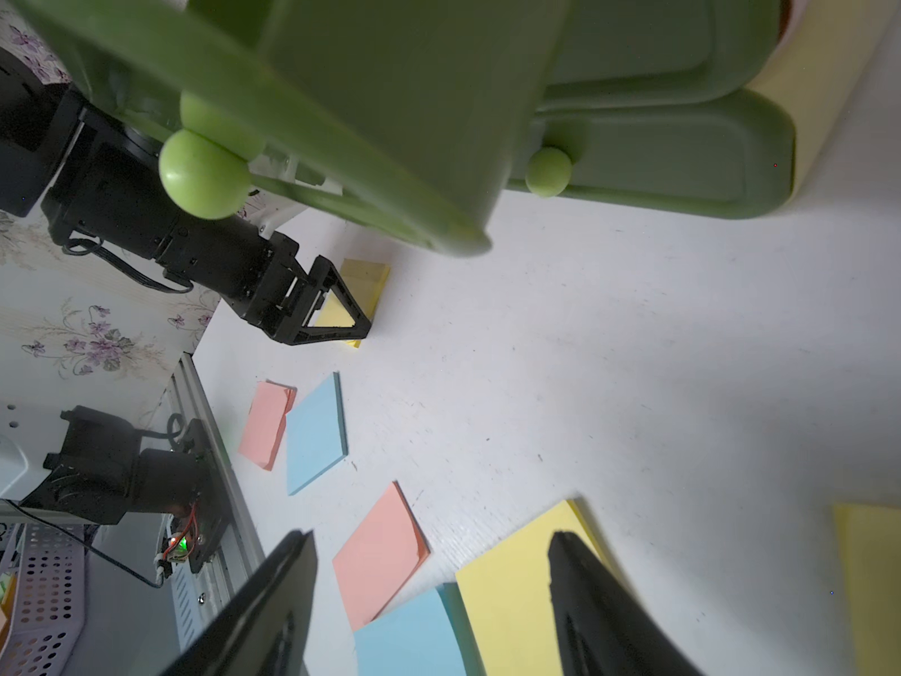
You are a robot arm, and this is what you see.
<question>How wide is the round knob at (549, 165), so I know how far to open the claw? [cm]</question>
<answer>2.3 cm</answer>
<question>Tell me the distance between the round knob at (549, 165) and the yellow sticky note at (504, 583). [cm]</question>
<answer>20.1 cm</answer>
